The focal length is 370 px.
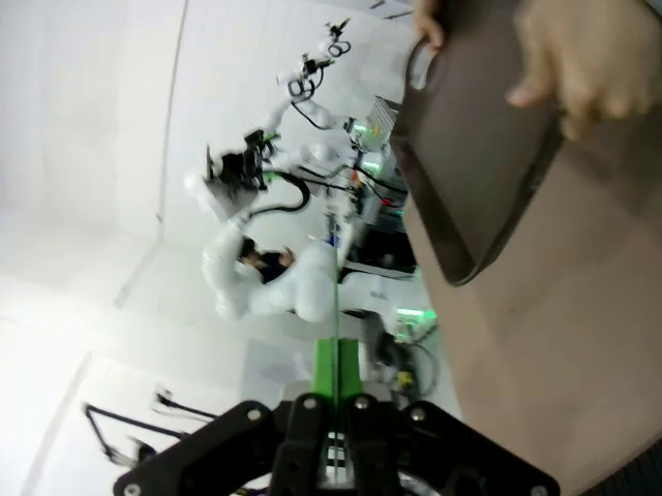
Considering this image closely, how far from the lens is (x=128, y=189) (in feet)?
10.797

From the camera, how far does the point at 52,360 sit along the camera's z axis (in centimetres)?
222.8

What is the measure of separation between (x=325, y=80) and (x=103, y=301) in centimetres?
271.4

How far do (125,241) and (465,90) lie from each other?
3891mm

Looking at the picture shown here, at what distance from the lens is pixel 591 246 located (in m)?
0.373

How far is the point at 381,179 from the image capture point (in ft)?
6.512

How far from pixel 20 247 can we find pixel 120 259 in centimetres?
120.2

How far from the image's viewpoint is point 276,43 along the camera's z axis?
101.21 inches

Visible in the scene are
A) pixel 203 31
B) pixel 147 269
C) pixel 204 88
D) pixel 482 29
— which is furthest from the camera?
pixel 147 269

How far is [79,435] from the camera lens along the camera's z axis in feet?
6.247

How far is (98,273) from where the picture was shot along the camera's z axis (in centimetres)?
307.5

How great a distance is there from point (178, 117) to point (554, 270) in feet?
10.510

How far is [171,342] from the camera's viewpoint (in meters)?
2.836

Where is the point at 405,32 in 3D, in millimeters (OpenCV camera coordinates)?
(620, -1834, 2593)

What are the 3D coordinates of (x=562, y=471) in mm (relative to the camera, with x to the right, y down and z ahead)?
(269, 248, 316)

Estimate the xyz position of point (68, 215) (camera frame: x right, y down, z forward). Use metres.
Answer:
(-2.922, -0.468, 3.407)

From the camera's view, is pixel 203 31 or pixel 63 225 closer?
pixel 203 31

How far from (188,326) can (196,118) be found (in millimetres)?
1810

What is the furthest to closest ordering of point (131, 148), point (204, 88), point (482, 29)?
point (131, 148) > point (204, 88) > point (482, 29)

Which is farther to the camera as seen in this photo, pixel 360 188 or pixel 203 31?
pixel 203 31

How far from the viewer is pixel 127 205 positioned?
3393 millimetres

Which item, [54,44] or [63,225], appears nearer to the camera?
[54,44]

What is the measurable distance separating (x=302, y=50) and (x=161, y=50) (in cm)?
118.6
